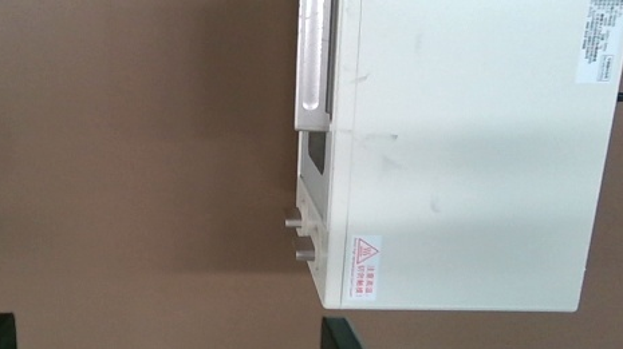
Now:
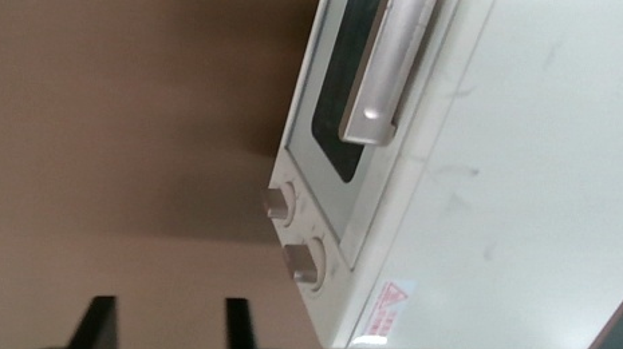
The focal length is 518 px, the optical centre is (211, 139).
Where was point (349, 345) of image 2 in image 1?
[342, 303]
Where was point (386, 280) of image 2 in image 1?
[354, 236]
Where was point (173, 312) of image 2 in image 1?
[240, 347]
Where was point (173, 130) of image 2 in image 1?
[214, 176]
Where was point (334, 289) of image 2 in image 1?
[323, 257]
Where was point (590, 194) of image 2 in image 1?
[504, 146]
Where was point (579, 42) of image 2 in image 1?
[436, 30]
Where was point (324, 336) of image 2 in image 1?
[323, 297]
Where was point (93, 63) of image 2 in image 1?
[146, 131]
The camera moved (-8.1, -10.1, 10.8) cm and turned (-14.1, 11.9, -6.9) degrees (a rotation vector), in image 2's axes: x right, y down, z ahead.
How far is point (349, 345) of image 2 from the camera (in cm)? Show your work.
Same point in image 1: (342, 303)
Lens distortion: small
Without the rotation = (342, 303) rotated by (14.1, -11.9, 6.9) degrees = (216, 175)
Shift in y = 175 - 345 = -170 px
Pixels from centre = 175 - 139 = 36 px
Depth = (focal length · move down - pixels from centre · move ahead) / shift = (518 · (-10.1) - 36 · 10.8) / (-170) = (-5231.8 - 388.8) / (-170) = -5620.6 / (-170) = 33.1 cm
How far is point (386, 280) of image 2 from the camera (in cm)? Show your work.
Same point in image 1: (354, 236)
Lens distortion: small
Without the rotation = (354, 236) rotated by (14.1, -11.9, 6.9) degrees = (237, 115)
Shift in y = 115 - 280 = -165 px
Pixels from centre = 115 - 139 = -24 px
Depth = (focal length · move down - pixels from centre · move ahead) / shift = (518 · (-10.1) - (-24) · 10.8) / (-165) = (-5231.8 - (-259.2)) / (-165) = -4972.6 / (-165) = 30.1 cm
